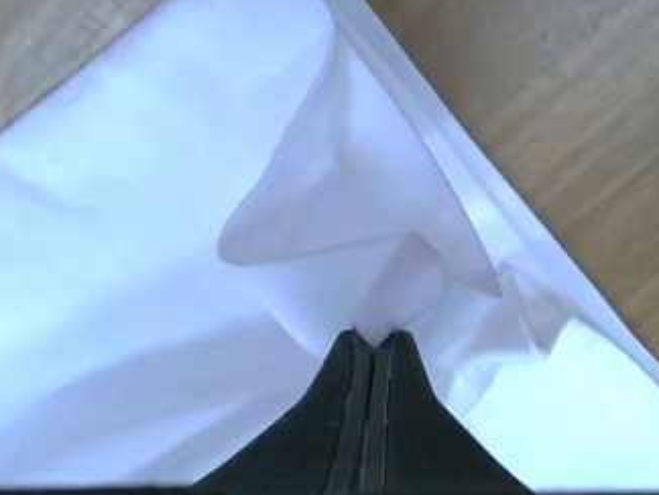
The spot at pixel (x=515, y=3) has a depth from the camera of 184 mm.
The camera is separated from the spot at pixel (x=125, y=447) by 249 mm.
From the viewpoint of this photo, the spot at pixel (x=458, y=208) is 207 mm away.
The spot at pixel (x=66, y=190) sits 209 mm from the camera.
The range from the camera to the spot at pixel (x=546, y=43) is 187 mm.
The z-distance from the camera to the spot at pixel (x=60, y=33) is 191 mm.
